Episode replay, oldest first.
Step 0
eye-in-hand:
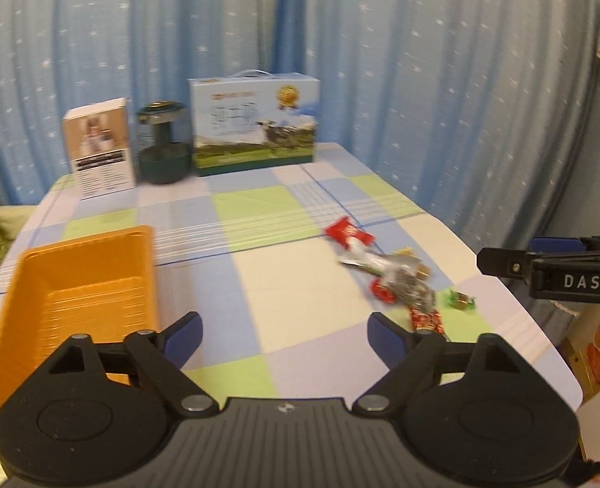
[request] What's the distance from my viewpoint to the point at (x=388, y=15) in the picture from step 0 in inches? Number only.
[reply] 25.5
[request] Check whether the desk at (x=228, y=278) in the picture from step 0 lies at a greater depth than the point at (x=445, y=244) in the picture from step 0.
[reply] No
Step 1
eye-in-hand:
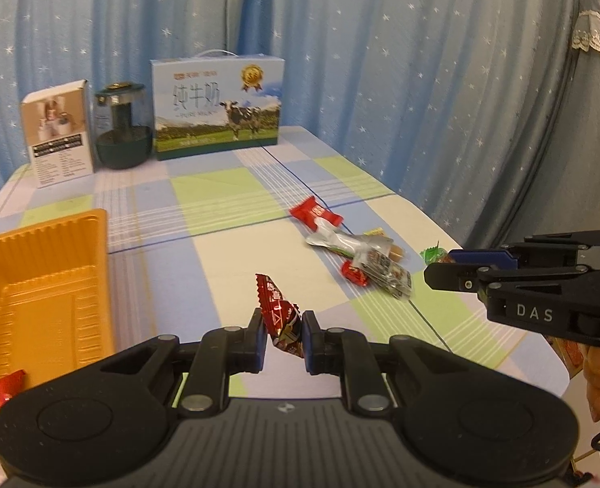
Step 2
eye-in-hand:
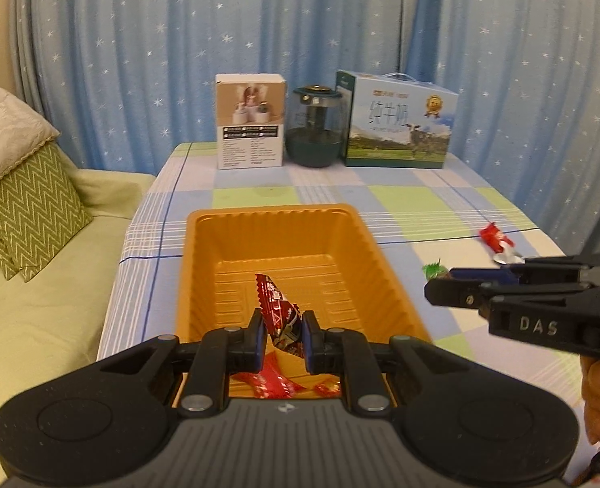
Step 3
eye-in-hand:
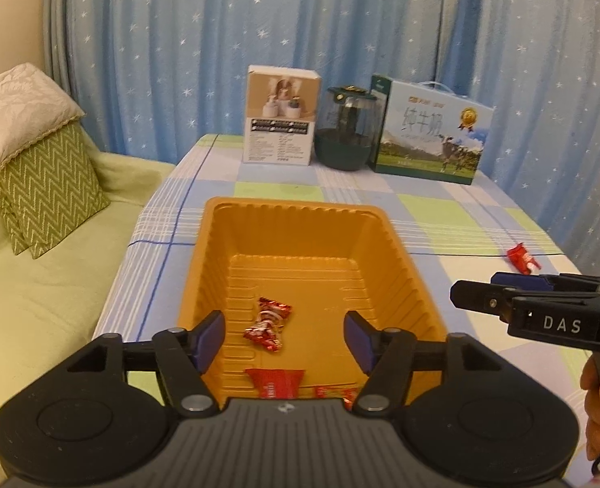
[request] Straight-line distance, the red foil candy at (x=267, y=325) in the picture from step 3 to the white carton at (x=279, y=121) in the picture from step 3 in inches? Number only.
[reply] 16.1
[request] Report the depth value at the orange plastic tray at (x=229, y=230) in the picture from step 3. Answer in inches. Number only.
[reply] 13.6
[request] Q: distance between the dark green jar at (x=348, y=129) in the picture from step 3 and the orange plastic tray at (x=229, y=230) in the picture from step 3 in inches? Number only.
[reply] 14.2
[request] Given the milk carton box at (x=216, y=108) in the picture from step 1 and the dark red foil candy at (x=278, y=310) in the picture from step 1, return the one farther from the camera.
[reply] milk carton box
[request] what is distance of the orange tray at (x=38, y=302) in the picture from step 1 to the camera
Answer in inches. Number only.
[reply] 10.1
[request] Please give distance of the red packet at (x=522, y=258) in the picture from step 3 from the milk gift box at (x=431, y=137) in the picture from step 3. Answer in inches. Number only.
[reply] 12.6
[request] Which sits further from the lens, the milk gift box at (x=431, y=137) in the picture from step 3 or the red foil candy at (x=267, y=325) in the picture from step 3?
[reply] milk gift box
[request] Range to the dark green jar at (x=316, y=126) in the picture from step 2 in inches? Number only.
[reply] 23.4
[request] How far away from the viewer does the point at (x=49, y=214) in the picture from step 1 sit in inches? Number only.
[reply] 15.0
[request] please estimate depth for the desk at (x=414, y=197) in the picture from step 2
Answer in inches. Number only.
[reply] 22.3
